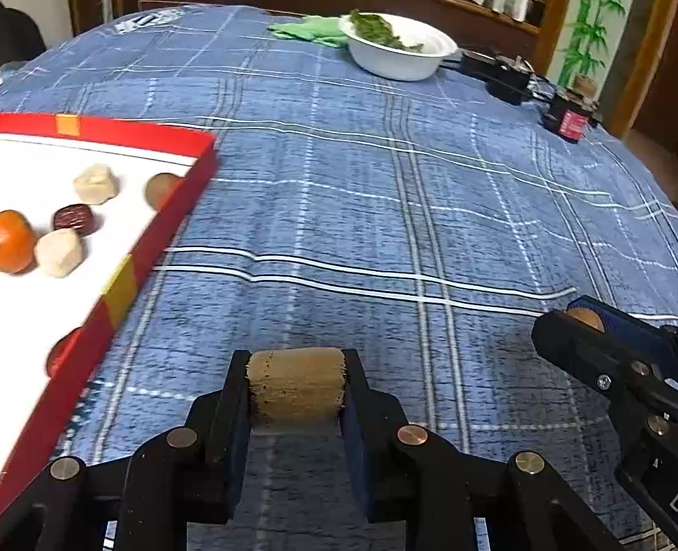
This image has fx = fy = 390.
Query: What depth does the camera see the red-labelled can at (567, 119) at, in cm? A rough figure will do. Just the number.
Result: 41
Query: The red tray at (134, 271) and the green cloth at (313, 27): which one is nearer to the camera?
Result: red tray
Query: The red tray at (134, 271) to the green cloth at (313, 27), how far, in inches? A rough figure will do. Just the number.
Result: 20
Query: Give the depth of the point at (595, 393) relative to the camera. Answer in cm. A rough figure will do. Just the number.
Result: 18
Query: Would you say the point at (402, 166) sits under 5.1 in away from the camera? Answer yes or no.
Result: No
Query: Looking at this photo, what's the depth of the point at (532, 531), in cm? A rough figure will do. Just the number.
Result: 5
